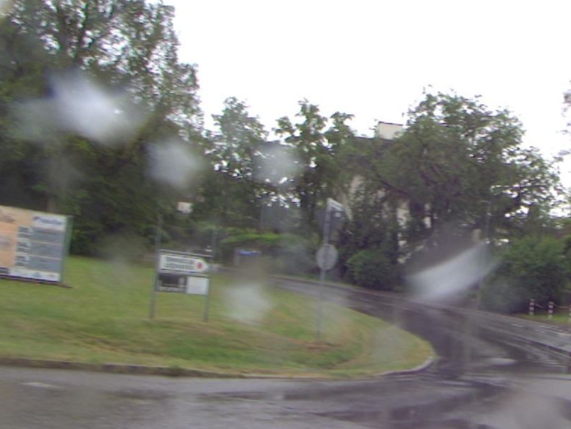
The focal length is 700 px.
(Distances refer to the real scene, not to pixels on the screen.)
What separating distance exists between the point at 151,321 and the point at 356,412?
730cm

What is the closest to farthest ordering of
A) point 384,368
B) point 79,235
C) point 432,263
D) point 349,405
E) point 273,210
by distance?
point 349,405, point 384,368, point 79,235, point 432,263, point 273,210

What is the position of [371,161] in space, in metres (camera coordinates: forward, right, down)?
(52.02, 6.42, -3.77)

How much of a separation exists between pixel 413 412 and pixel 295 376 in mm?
3382

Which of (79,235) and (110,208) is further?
(110,208)

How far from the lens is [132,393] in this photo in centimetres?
860

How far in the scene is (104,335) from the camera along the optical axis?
44.0 feet

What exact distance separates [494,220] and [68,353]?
4171cm

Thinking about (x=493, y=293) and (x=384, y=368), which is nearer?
(x=384, y=368)

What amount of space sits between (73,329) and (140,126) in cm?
3126

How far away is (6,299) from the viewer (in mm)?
16149

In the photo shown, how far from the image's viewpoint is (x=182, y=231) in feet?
267

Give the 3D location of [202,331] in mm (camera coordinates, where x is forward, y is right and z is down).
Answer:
(14923, -1674, 2355)

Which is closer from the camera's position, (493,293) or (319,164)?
(493,293)

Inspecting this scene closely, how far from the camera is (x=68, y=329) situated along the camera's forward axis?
13.4 meters

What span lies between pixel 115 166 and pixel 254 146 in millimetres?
22641

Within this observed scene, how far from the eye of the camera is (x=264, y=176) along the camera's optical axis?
235ft

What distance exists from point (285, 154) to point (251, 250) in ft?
39.2

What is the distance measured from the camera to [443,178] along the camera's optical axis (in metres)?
52.8

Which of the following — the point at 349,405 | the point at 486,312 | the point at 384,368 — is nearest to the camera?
the point at 349,405

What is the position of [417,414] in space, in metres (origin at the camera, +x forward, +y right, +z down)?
(8.58, 1.66, 2.43)

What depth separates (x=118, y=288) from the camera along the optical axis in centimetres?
2339

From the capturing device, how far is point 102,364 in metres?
10.0
